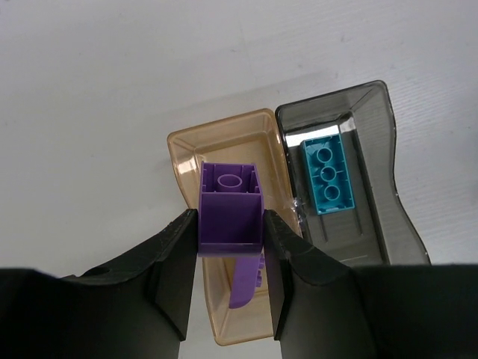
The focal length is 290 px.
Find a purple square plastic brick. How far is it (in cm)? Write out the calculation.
Pixel: (231, 200)
Edge pixels: (198, 209), (263, 210)
Size in the image = sqrt((263 - 198)^2 + (210 - 209)^2) = 65 px
Real size ≈ 3.2 cm
Depth = focal length * real size / size in the image = 290 * 3.2 / 65 = 14.3 cm
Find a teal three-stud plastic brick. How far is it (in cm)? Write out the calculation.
Pixel: (324, 156)
Edge pixels: (320, 137), (334, 212)
Size in the image = sqrt((334 - 320)^2 + (212 - 137)^2) = 76 px
Real size ≈ 6.3 cm
Depth = focal length * real size / size in the image = 290 * 6.3 / 76 = 24.0 cm
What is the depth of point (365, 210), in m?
0.264
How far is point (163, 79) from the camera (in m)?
0.279
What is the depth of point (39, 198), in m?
0.288
